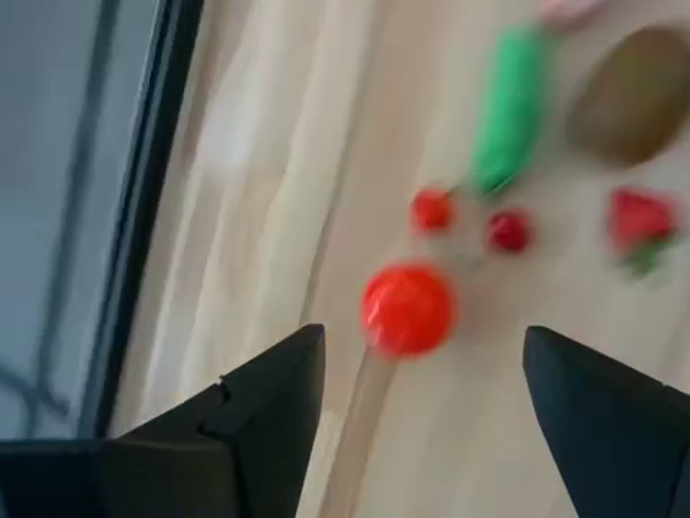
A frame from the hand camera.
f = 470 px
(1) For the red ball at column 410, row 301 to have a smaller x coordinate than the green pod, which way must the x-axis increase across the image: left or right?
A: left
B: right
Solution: B
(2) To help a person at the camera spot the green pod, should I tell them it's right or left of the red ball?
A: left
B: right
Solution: B
